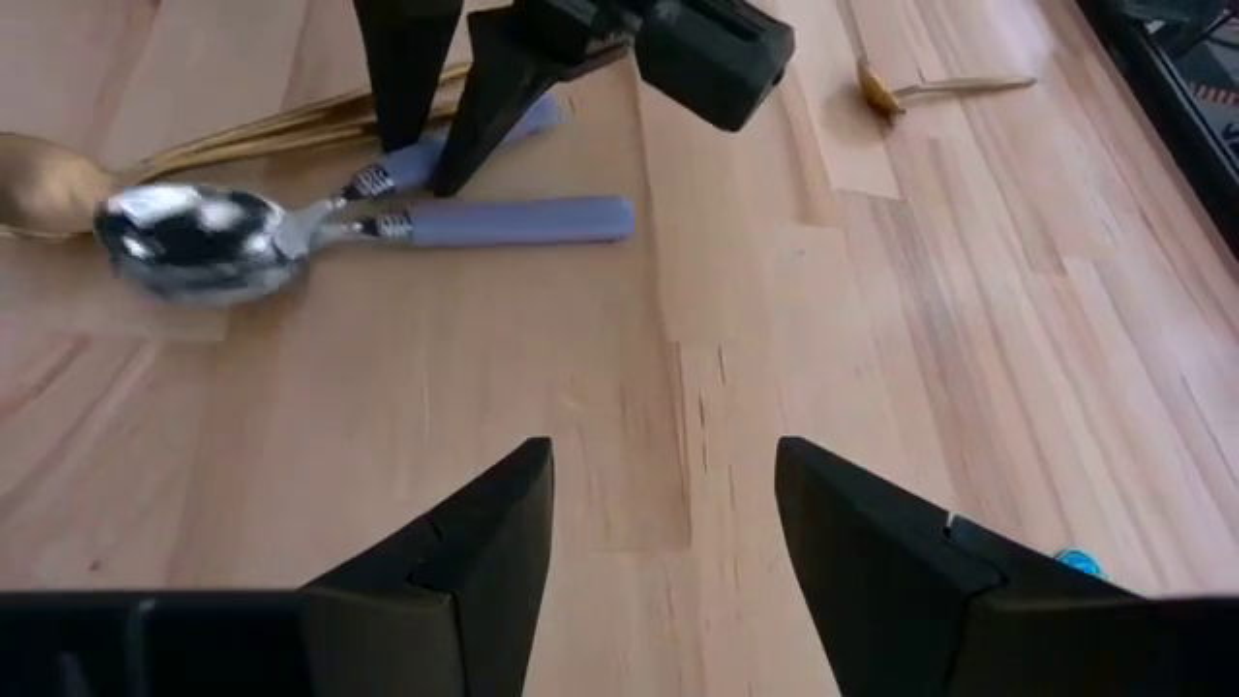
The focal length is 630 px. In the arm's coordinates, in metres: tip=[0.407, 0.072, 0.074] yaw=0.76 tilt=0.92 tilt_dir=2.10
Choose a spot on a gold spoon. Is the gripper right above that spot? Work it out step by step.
Gold spoon: pixel (883, 97)
Going straight down, the gripper lands at: (566, 559)
Offset right in the image: about 0.152 m
Offset up in the image: about 0.237 m
Image right, in the arm's axes = (cos(yaw), sin(yaw)) = (cos(0.76), sin(0.76)) = (0.725, 0.689)
Image up, in the arm's axes = (-sin(yaw), cos(yaw)) = (-0.689, 0.725)
Move = offset right * image right + offset up * image up = 0.152 * (0.725, 0.689) + 0.237 * (-0.689, 0.725) = (-0.053, 0.277) m
Target = tip + move = (0.407, 0.072) + (-0.053, 0.277) = (0.354, 0.349) m
Distance to move = sqrt((-0.053)^2 + 0.277^2) = 0.282 m
Lined up (within 0.02 m)? 0.282 >= 0.02, so no
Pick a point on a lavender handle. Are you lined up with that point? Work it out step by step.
Lavender handle: pixel (556, 221)
Going straight down, the gripper lands at: (566, 559)
Offset right in the image: about -0.012 m
Offset up in the image: about 0.118 m
Image right, in the arm's axes = (cos(yaw), sin(yaw)) = (cos(0.76), sin(0.76)) = (0.725, 0.689)
Image up, in the arm's axes = (-sin(yaw), cos(yaw)) = (-0.689, 0.725)
Move = offset right * image right + offset up * image up = -0.012 * (0.725, 0.689) + 0.118 * (-0.689, 0.725) = (-0.090, 0.077) m
Target = tip + move = (0.407, 0.072) + (-0.090, 0.077) = (0.317, 0.149) m
Distance to move = sqrt((-0.090)^2 + 0.077^2) = 0.118 m
Lined up (within 0.02 m)? 0.118 >= 0.02, so no
